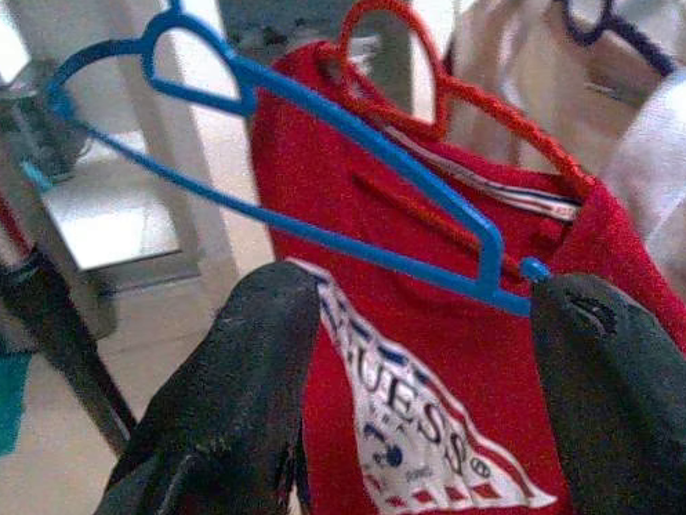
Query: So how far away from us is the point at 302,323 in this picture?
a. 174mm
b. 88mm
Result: b.
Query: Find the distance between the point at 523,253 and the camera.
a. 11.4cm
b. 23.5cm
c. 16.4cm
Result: b.
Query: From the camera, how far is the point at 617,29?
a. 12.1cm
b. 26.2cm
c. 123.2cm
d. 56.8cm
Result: b.
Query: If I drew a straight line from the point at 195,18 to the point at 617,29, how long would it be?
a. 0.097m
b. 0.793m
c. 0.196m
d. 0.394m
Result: c.
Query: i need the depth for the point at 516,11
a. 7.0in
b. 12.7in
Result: b.
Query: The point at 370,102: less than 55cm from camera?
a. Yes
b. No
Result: a.
